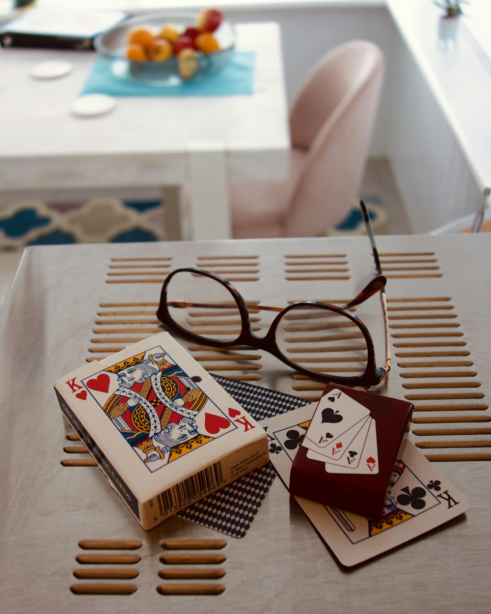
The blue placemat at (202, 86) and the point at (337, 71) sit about 0.4 meters from each other.
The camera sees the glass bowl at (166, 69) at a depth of 2.3 meters.
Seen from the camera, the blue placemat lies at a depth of 2.2 meters.
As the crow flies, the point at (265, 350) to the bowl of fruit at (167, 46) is 1.4 meters.
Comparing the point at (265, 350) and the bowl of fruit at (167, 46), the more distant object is the bowl of fruit at (167, 46).
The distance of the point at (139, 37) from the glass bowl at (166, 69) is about 0.1 meters.
